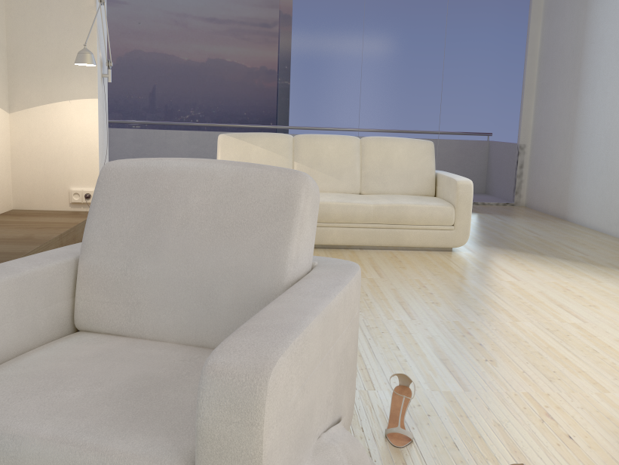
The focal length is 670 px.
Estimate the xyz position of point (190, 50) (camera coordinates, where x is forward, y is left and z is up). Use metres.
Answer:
(13.27, 2.37, 3.61)

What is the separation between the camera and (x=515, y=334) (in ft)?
10.6

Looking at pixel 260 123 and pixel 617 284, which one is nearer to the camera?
pixel 617 284

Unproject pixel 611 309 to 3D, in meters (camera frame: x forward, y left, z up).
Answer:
(3.74, -1.68, -0.43)

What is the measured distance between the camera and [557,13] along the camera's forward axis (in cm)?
764

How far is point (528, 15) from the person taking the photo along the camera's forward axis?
8.09 m

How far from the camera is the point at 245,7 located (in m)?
14.0

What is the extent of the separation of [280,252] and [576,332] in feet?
7.04

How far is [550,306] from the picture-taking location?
3.75 meters

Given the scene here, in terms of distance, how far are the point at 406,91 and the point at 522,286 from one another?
4458 mm

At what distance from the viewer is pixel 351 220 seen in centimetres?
513

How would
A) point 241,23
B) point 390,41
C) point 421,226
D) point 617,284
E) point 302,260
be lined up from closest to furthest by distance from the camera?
point 302,260 < point 617,284 < point 421,226 < point 390,41 < point 241,23

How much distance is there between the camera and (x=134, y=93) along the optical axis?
12.6 metres

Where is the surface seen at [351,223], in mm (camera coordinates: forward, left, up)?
(5145, -324, 73)

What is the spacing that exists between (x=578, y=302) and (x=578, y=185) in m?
3.53

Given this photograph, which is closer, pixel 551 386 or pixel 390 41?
pixel 551 386

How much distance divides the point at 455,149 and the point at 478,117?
47 cm

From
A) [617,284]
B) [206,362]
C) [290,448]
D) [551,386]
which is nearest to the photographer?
[206,362]

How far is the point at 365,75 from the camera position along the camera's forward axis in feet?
26.5

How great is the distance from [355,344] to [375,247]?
134 inches

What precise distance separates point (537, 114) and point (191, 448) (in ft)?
25.4

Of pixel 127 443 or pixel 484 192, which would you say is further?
pixel 484 192

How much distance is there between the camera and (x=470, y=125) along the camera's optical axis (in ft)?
27.1
